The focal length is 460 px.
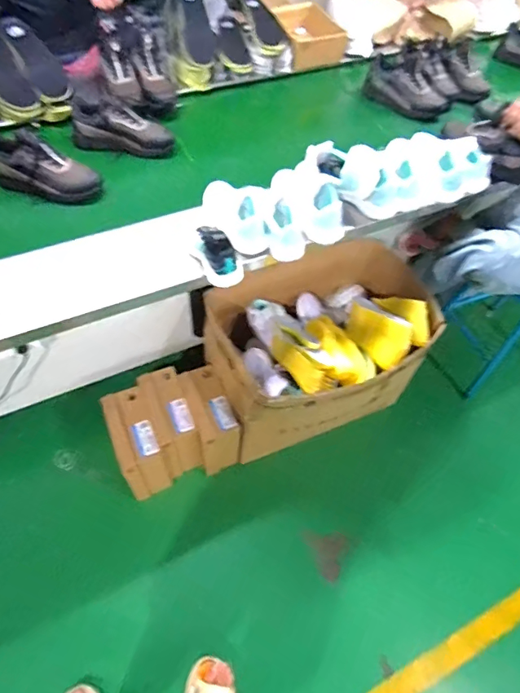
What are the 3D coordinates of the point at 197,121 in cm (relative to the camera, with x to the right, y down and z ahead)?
(-27.5, -99.2, 204.6)

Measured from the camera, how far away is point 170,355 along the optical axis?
166.2cm

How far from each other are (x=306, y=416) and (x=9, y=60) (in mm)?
1483

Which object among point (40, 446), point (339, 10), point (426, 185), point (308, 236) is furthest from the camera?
point (339, 10)

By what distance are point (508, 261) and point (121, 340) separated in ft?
3.781

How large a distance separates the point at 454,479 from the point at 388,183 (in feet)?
3.446

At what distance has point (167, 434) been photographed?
4.540ft

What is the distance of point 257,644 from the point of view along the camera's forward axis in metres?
1.386

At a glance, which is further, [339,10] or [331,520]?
[339,10]

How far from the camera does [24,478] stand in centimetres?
159.8

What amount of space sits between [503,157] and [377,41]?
87.7cm

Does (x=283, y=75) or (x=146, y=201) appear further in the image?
(x=283, y=75)

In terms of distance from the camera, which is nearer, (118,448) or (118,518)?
(118,448)

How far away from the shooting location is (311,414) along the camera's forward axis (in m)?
1.356

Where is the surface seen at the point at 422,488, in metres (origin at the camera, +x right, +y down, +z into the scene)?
(0.561, 0.491, 1.600)

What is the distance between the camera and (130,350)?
1.492 meters

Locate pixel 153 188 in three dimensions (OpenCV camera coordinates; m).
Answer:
(-0.329, -0.487, 1.431)

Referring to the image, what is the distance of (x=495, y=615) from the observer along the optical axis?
1402 millimetres

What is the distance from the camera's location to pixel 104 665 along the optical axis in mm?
1317

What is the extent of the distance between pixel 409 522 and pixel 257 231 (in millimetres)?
1088

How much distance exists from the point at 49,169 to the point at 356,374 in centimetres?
98.4

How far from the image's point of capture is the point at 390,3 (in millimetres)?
1916

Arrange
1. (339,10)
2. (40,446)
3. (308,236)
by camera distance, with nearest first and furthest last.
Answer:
1. (308,236)
2. (40,446)
3. (339,10)
